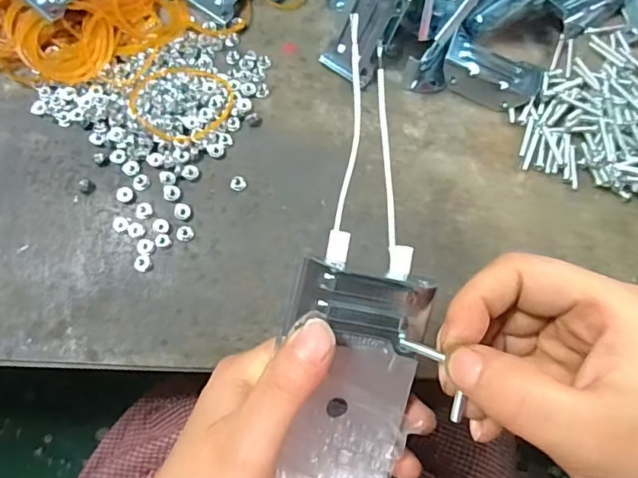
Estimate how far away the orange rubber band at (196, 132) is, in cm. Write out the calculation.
Edge pixels: (127, 104), (235, 104)
Real size ≈ 6.6 cm
Apparent size = 235 - 127 = 108 px
Focal length ≈ 510 px
Depth = focal length × real size / apparent size = 510 × 6.6 / 108 = 31.2 cm
